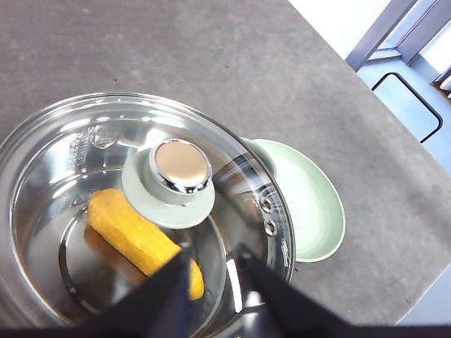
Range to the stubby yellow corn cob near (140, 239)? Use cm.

33.6

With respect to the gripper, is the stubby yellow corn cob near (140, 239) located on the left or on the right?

left

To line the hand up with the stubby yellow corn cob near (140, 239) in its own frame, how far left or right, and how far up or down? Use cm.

left: 6.8, down: 9.5

